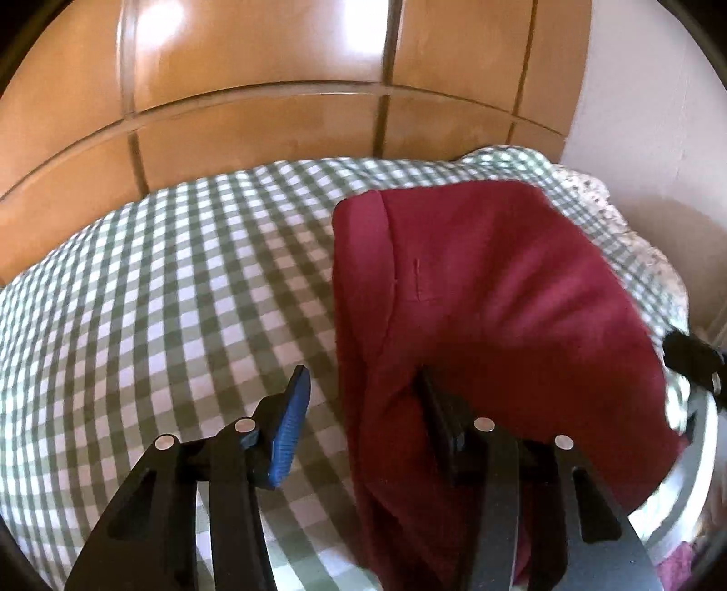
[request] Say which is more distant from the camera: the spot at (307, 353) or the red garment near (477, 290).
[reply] Looks like the spot at (307, 353).
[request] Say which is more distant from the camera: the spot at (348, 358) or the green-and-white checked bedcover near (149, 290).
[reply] Looks like the green-and-white checked bedcover near (149, 290).
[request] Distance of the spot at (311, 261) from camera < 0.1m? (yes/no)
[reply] No.
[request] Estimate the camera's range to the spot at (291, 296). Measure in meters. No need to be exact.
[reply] Maybe 0.20m.
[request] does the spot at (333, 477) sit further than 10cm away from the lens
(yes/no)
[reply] Yes.
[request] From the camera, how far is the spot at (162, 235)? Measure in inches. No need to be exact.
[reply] 10in.
